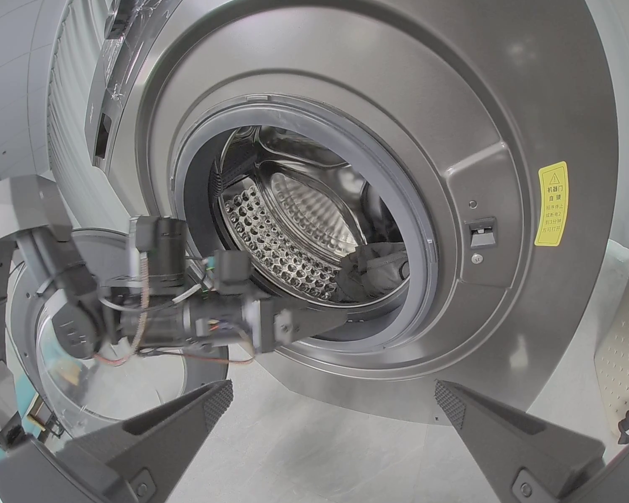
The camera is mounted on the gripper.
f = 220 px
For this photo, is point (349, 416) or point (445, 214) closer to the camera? point (445, 214)
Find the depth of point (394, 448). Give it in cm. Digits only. 34.8
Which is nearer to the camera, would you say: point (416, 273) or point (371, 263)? point (416, 273)
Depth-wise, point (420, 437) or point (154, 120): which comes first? point (154, 120)
